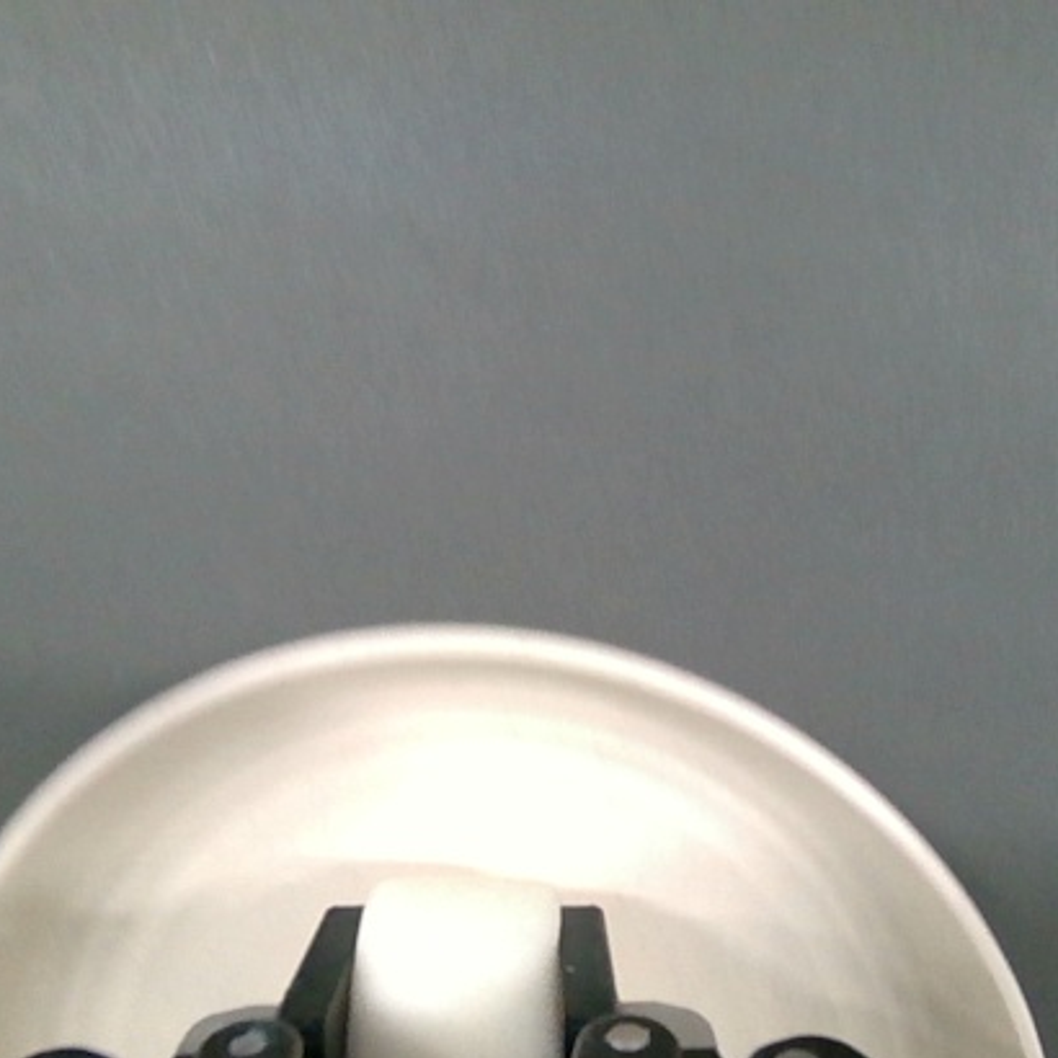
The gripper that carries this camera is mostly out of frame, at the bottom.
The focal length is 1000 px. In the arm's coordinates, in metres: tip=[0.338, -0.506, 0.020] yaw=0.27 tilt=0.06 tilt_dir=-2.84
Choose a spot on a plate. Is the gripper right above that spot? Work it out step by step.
Plate: at (150, 896)
Spot straight below the gripper: (466, 1008)
Error right in the image ≈ -0.061 m
Error up in the image ≈ 0.014 m
Image right, in the arm's axes = (cos(yaw), sin(yaw)) = (cos(0.27), sin(0.27)) = (0.964, 0.267)
Image up, in the arm's axes = (-sin(yaw), cos(yaw)) = (-0.267, 0.964)
Move = error right * image right + error up * image up = -0.061 * (0.964, 0.267) + 0.014 * (-0.267, 0.964) = (-0.063, -0.003) m
Goal = tip + move = (0.338, -0.506) + (-0.063, -0.003) = (0.275, -0.509) m
Distance to move = sqrt((-0.063)^2 + (-0.003)^2) = 0.063 m
Lined up (within 0.02 m)? 0.063 >= 0.02, so no
